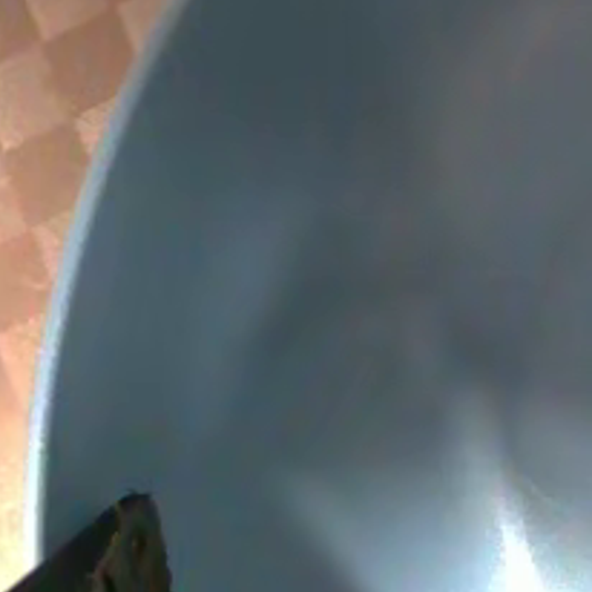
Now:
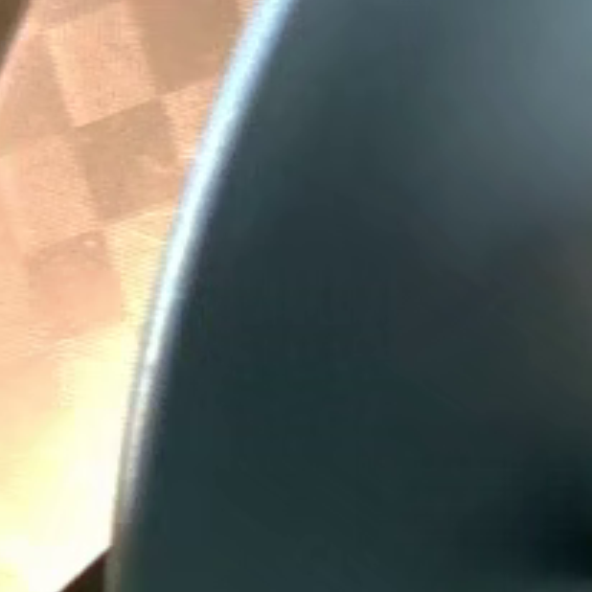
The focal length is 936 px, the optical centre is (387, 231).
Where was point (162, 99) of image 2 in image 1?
[31, 230]
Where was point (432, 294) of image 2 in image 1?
[218, 353]
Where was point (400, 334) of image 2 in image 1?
[197, 383]
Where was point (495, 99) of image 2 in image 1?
[246, 212]
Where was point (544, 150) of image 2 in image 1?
[290, 244]
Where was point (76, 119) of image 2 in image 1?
out of view
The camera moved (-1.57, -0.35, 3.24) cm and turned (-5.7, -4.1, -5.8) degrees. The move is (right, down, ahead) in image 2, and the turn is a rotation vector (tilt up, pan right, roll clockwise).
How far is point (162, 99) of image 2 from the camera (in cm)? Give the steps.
Match in image 1: (31, 230)
Lens distortion: small
Without the rotation = (31, 230) rotated by (5.7, 4.1, 5.8) degrees = (110, 106)
Shift in x = 110 - 162 = -52 px
Pixels from centre = 110 - 387 = -277 px
Depth = (focal length * move right - pixels from centre * move ahead) / shift = (936 * (-1.57) - (-277) * 3.24) / (-52) = (-1469.52 - (-897.48)) / (-52) = -572.04 / (-52) = 11.0 cm
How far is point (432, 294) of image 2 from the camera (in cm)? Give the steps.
Match in image 1: (218, 353)
Lens distortion: small
Without the rotation = (218, 353) rotated by (5.7, 4.1, 5.8) degrees = (281, 245)
Shift in x = 281 - 432 = -151 px
Pixels from centre = 281 - 387 = -106 px
Depth = (focal length * move right - pixels from centre * move ahead) / shift = (936 * (-1.57) - (-106) * 3.24) / (-151) = (-1469.52 - (-343.44)) / (-151) = -1126.08 / (-151) = 7.5 cm
